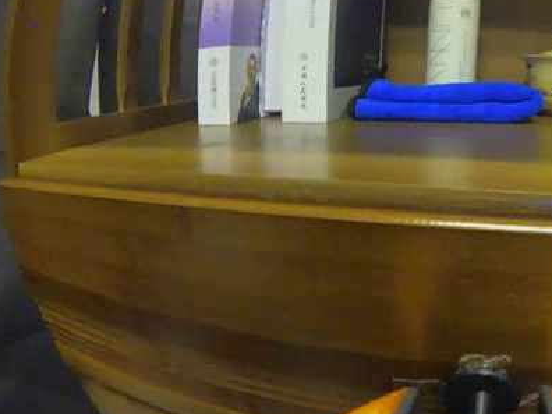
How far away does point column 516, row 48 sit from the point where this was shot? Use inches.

~15.5 in.

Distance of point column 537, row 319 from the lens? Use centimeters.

~11.9 cm.

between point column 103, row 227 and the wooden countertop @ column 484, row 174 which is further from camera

Point column 103, row 227.

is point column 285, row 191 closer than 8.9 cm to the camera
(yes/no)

No.

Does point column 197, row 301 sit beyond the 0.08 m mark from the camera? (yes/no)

Yes.

